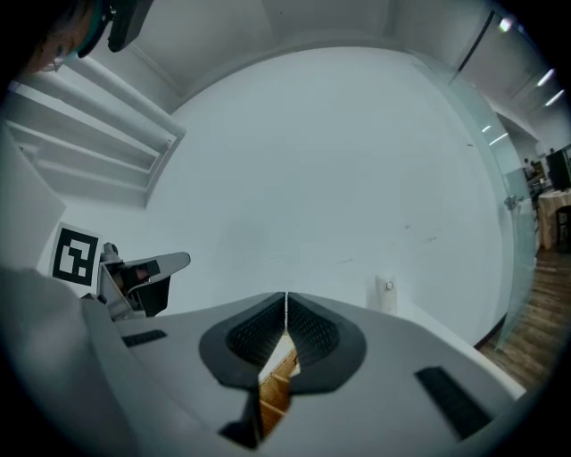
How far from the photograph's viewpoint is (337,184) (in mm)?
463

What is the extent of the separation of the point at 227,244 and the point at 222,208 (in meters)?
0.164

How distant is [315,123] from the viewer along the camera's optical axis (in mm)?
491

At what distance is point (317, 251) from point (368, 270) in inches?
7.92

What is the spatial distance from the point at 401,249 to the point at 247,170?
69.0 centimetres

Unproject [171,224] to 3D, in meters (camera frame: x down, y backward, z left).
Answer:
(-0.015, -0.664, 0.685)

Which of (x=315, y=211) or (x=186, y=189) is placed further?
(x=186, y=189)

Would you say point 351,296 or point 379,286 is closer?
point 379,286

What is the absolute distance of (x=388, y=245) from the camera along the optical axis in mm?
409

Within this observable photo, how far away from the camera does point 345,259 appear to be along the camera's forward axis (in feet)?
1.458

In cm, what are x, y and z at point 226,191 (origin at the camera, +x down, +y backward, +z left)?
(-16.2, -57.4, 27.4)

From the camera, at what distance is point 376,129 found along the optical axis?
429 millimetres

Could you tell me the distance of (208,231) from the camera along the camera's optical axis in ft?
1.929

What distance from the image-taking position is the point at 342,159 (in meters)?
0.462

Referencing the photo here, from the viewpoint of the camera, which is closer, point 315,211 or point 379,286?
point 379,286

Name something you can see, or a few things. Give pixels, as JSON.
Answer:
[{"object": "box", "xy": [274, 381]}]

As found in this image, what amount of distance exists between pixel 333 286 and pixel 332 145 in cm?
53.6

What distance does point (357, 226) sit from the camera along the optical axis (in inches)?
17.34
